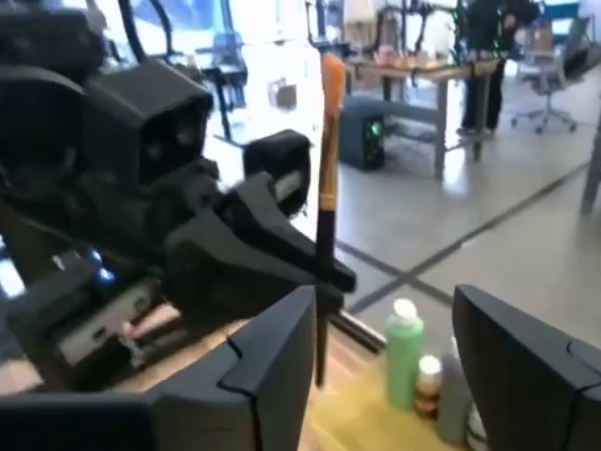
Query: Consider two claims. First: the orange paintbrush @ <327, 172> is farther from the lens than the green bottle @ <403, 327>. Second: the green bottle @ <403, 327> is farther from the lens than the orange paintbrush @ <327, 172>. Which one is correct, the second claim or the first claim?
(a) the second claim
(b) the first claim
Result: (a) the second claim
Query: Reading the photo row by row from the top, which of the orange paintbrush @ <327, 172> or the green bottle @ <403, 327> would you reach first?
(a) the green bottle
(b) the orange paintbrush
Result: (b) the orange paintbrush
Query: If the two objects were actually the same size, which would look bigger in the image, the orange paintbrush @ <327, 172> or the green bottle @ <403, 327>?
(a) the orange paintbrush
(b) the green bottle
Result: (a) the orange paintbrush
